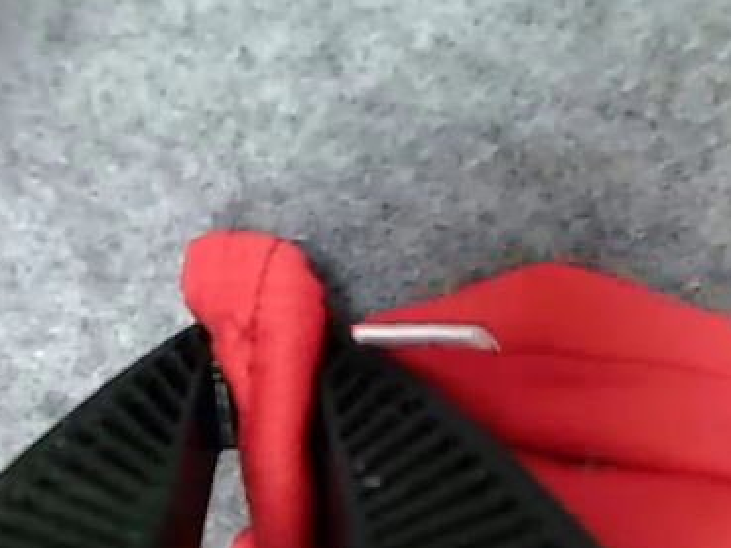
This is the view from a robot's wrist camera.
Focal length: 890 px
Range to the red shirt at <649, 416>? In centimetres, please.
12.5 cm
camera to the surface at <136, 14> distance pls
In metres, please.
0.113 m
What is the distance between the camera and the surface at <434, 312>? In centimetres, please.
12.9 cm
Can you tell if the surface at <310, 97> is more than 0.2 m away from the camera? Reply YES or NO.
NO
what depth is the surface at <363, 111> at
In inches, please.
4.8 in
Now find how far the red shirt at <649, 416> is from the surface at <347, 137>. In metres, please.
0.055 m
